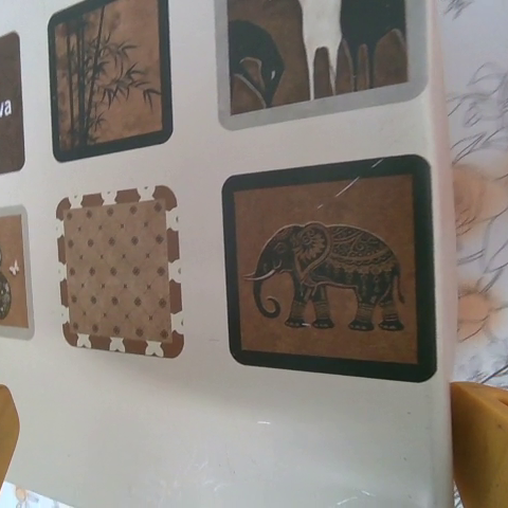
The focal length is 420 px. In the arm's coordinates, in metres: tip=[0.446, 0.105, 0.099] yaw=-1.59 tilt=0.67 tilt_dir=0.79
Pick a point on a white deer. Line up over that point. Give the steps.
White deer: at (313, 39)
Spot straight below the gripper: (239, 397)
Offset right in the image ≈ 0.020 m
Offset up in the image ≈ 0.077 m
Image right, in the arm's axes = (cos(yaw), sin(yaw)) = (cos(-1.59), sin(-1.59)) = (-0.019, -1.000)
Image up, in the arm's axes = (-sin(yaw), cos(yaw)) = (1.000, -0.019)
Move = offset right * image right + offset up * image up = 0.020 * (-0.019, -1.000) + 0.077 * (1.000, -0.019) = (0.077, -0.021) m
Target = tip + move = (0.446, 0.105) + (0.077, -0.021) = (0.523, 0.084) m
Distance to move = sqrt(0.077^2 + (-0.021)^2) = 0.080 m
Already lined up (within 0.02 m)? 0.080 >= 0.02, so no
